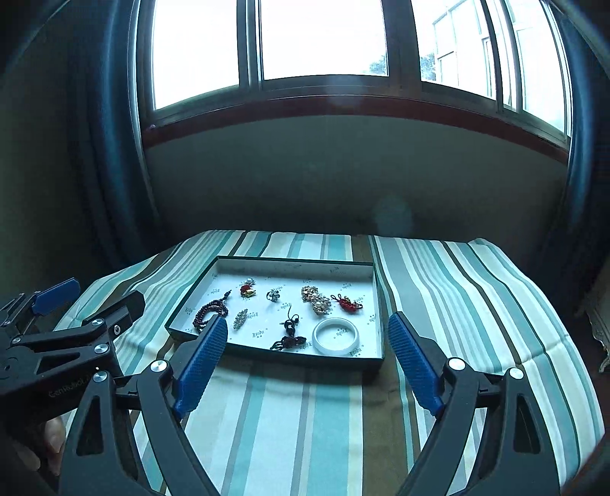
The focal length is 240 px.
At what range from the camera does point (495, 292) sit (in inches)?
14.40

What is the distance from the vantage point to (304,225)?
87.3 centimetres

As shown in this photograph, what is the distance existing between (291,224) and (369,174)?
0.344 m

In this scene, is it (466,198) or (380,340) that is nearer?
(380,340)

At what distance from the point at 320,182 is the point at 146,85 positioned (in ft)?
3.126

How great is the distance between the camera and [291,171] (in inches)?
30.30

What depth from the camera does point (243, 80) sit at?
2.172 ft

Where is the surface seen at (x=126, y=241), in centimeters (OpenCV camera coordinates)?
(-71.5, -5.5, 71.4)

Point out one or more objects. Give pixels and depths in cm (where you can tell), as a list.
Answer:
- shallow box tray (376,305)
- black corded pendant (290,332): 32.7 cm
- red knotted charm (347,303): 37.4 cm
- white bangle (336,336)

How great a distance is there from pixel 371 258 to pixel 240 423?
16.94 inches

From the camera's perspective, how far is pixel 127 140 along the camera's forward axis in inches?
24.21

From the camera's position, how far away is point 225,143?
73.4 centimetres

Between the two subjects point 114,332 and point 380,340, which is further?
point 380,340

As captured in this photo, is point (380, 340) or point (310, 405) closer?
point (310, 405)

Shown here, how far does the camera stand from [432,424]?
0.194 m

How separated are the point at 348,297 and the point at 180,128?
0.853 metres

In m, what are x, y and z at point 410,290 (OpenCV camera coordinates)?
(0.195, 0.066, 0.411)

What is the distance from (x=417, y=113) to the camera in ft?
1.966
